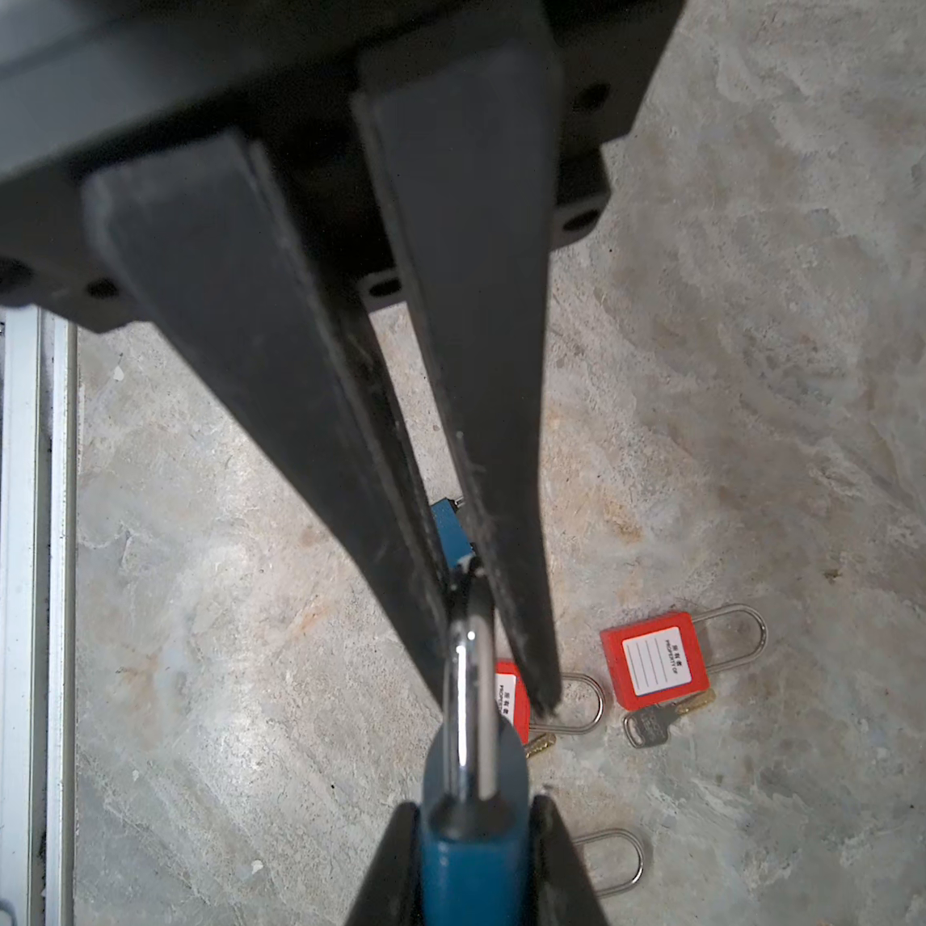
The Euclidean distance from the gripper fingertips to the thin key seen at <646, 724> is 0.24m.
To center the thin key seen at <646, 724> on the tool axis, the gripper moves 0.11m to the right and 0.14m down.
